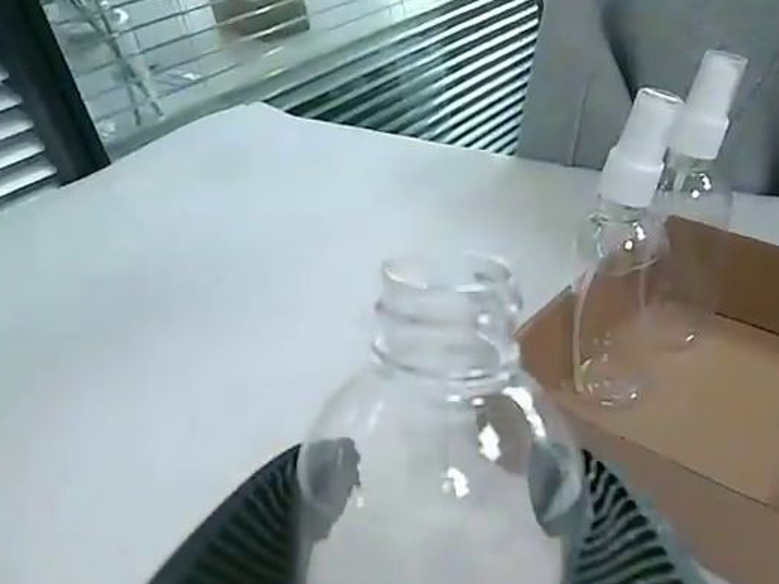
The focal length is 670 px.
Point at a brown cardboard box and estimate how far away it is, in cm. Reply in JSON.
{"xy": [772, 435], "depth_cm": 30.8}
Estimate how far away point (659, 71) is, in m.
0.467
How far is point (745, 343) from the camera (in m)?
0.354
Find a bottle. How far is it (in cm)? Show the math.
Location: (442, 484)
Edge pixels: (300, 486), (583, 472)
Size in the image = √((583 − 300)² + (486 − 472)²) = 283 px
Real size ≈ 4.6 cm
Depth = focal length × real size / size in the image = 670 × 4.6 / 283 = 10.9 cm
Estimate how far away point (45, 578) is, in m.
0.297
